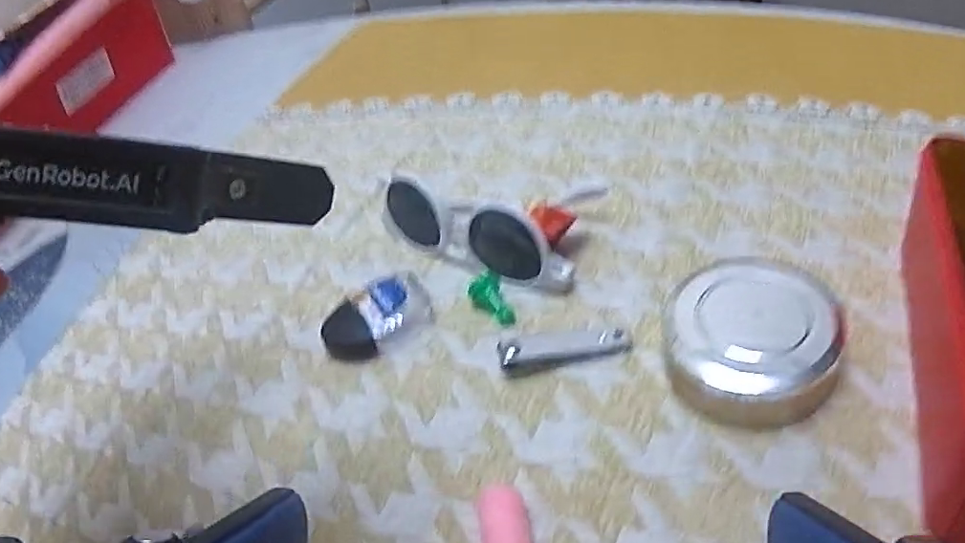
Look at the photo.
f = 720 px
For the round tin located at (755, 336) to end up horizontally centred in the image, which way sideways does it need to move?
left

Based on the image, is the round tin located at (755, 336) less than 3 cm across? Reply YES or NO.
NO

